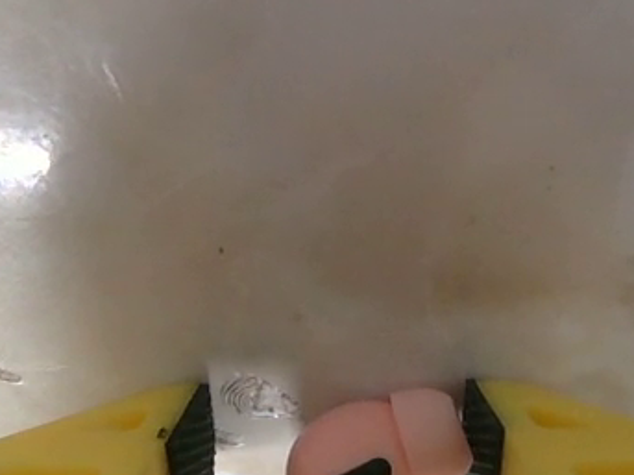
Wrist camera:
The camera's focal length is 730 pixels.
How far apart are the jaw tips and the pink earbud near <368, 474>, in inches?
About 0.4 inches.
